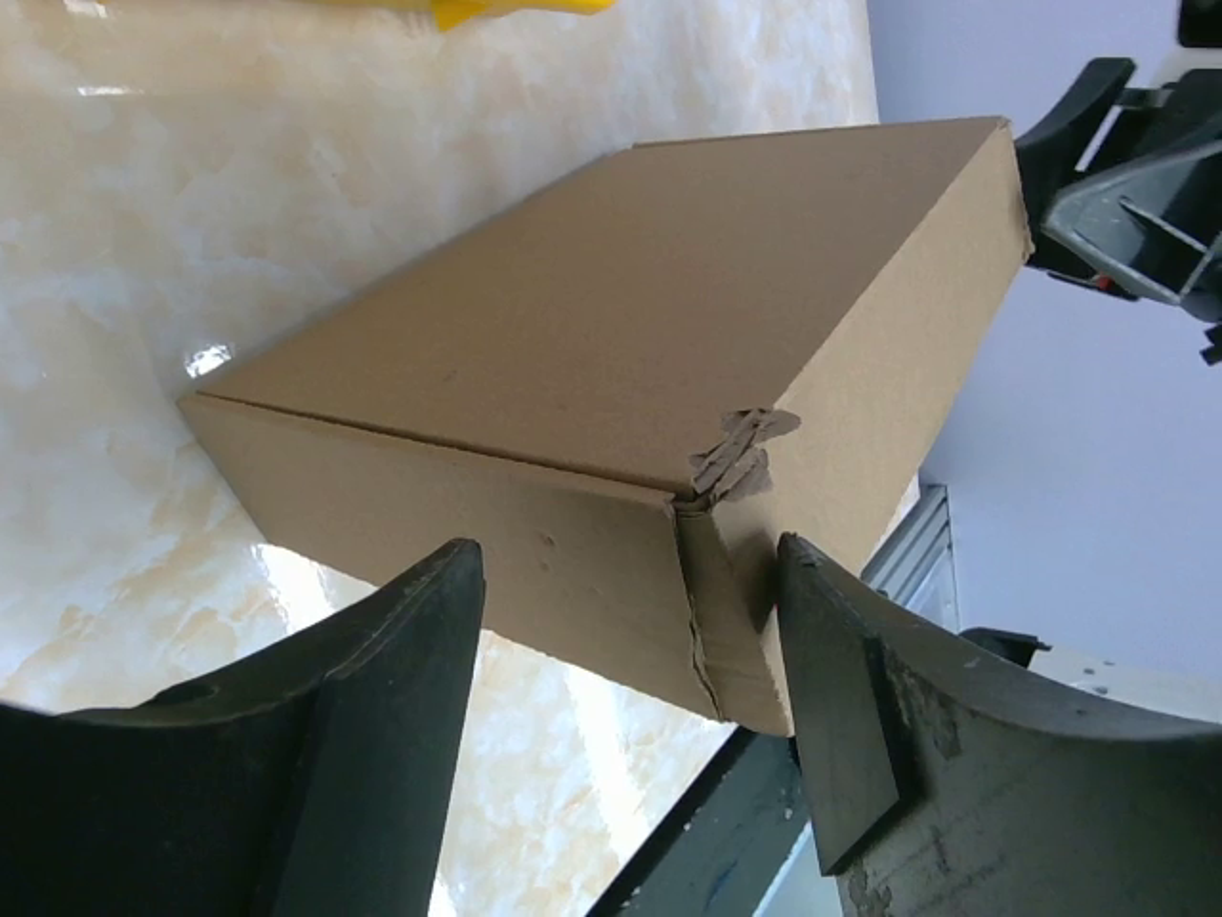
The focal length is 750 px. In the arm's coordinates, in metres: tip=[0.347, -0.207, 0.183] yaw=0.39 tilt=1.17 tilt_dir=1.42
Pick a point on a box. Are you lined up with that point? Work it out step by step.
Box: pixel (697, 354)
Spot straight below the gripper: (625, 555)
Offset right in the picture ≈ 0.025 m
Offset up in the picture ≈ 0.044 m
Picture right, in the arm's axes = (cos(yaw), sin(yaw)) = (cos(0.39), sin(0.39)) = (0.925, 0.380)
Picture up, in the arm's axes = (-sin(yaw), cos(yaw)) = (-0.380, 0.925)
Move = offset right · picture right + offset up · picture up = 0.025 · (0.925, 0.380) + 0.044 · (-0.380, 0.925) = (0.006, 0.050) m
New position = tip + move = (0.347, -0.207) + (0.006, 0.050) = (0.353, -0.157) m
Length of the move = √(0.006² + 0.050²) = 0.050 m
Lined up (within 0.02 m)? 0.050 ≥ 0.02, so no
